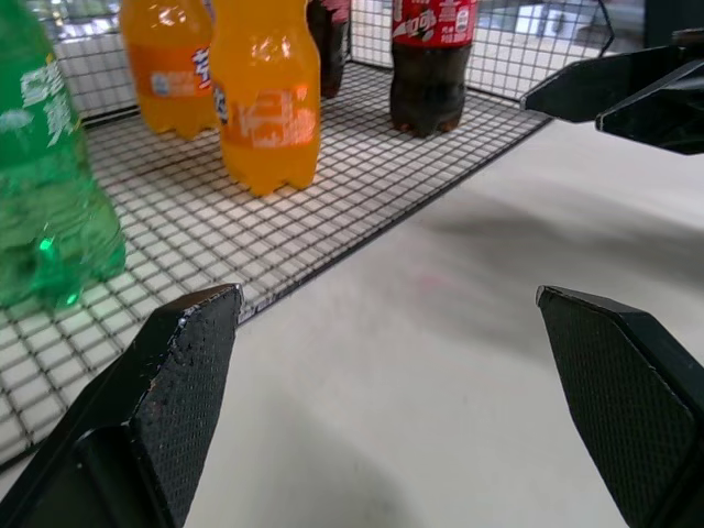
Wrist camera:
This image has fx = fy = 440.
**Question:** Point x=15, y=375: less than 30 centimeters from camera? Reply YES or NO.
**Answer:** YES.

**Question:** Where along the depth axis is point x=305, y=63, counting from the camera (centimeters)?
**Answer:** About 23.2 centimeters.

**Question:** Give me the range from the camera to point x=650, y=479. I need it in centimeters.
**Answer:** About 6.5 centimeters.

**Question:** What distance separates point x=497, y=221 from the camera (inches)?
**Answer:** About 10.0 inches.

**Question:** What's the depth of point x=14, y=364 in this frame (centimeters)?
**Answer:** About 16.3 centimeters.

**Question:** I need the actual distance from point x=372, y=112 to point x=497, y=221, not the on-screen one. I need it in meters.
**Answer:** About 0.188 meters.

